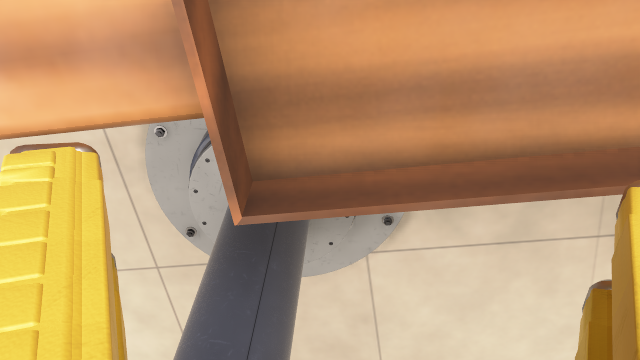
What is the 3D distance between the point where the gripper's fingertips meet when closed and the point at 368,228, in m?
1.063

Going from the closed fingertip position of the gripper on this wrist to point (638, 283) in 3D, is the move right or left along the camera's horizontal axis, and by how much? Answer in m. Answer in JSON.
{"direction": "right", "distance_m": 0.046}

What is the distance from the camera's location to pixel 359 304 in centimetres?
138.2

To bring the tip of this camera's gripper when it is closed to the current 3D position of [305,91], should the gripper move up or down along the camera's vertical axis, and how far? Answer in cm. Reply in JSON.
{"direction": "up", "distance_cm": 4.2}

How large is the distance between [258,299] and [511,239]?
0.700 m

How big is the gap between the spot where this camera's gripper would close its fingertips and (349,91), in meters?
0.052

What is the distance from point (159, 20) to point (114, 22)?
0.014 meters

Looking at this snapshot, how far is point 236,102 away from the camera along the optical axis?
183mm

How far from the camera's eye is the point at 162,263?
1.355 meters

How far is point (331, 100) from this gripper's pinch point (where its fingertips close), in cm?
5.2

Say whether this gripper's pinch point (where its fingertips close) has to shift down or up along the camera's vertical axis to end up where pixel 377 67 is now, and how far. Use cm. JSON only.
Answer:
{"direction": "up", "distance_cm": 4.8}

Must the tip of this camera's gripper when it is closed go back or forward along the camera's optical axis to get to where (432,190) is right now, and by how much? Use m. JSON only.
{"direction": "forward", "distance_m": 0.032}

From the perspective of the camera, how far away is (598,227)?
3.987 feet

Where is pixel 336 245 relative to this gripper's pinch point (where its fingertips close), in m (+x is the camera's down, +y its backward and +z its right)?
(0.114, -0.965, 0.023)

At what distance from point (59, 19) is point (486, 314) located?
1.341 meters

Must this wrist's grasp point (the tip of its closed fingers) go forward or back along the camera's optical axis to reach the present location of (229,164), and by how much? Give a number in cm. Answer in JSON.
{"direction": "forward", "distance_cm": 2.7}

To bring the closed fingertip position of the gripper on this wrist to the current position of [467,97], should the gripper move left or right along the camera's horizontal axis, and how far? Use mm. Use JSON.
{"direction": "right", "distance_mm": 37}

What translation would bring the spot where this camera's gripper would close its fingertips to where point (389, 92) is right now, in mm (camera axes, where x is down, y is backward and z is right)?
(-41, -31, 13)

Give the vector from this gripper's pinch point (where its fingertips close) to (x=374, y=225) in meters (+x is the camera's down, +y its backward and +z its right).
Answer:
(0.082, -1.050, 0.105)

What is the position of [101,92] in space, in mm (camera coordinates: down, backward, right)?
(-29, -190, -73)
